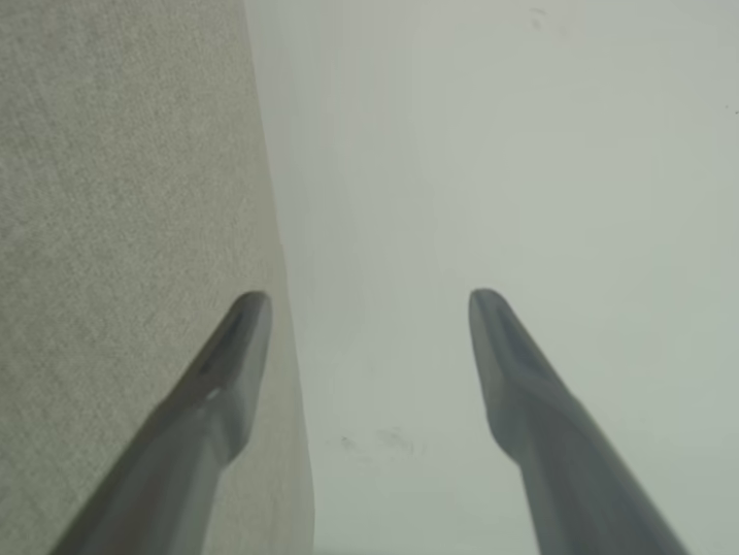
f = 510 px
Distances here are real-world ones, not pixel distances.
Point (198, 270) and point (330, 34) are 40.0 centimetres apart.
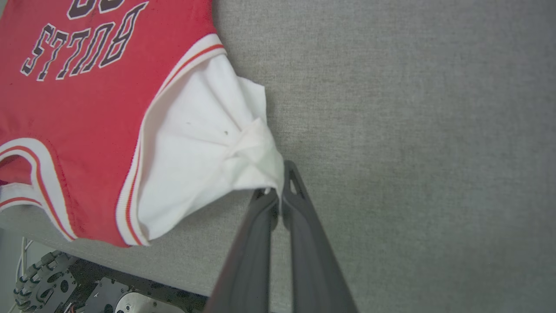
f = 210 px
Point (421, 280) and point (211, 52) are 20.0 centimetres apart.
